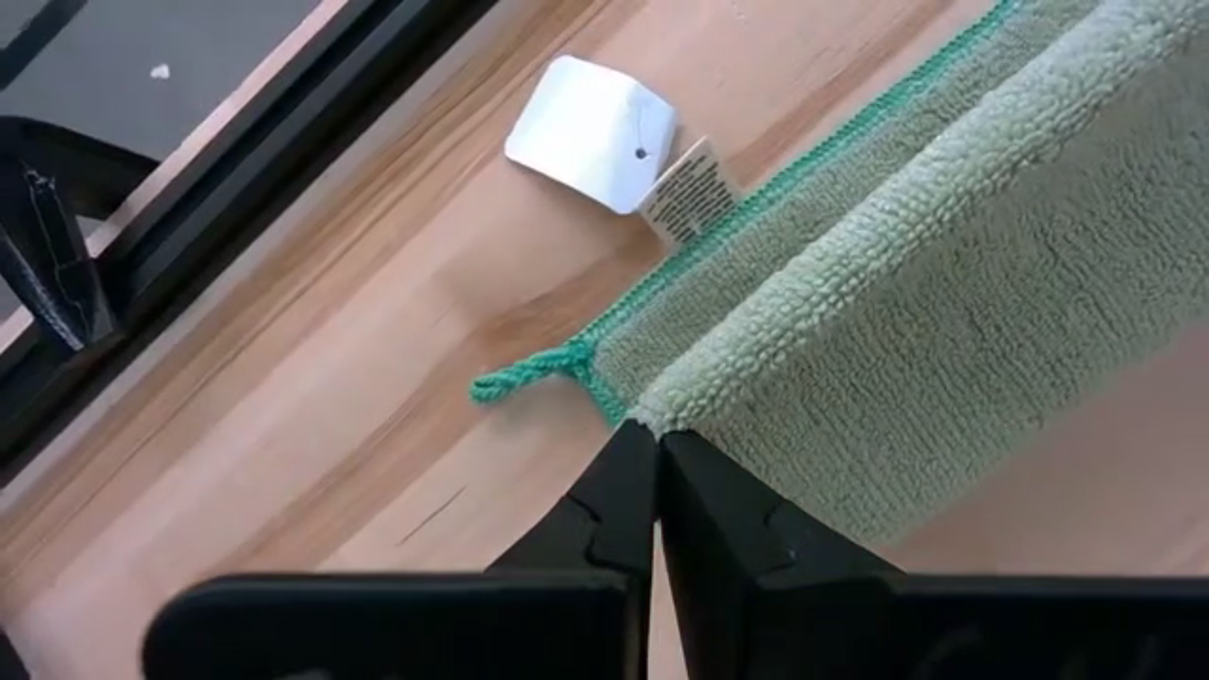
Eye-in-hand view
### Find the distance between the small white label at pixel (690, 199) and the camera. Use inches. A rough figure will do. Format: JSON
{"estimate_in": 6}

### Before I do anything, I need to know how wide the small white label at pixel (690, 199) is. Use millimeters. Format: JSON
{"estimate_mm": 24}

